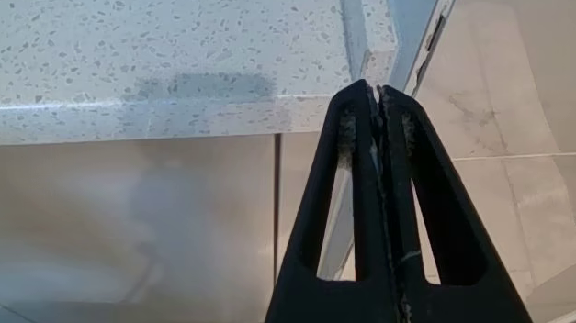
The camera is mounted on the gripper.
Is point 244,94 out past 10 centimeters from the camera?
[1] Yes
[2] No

1

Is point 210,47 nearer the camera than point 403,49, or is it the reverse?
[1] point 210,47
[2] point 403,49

2

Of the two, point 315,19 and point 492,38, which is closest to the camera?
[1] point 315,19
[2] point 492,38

2

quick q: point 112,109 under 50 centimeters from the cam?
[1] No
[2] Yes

2

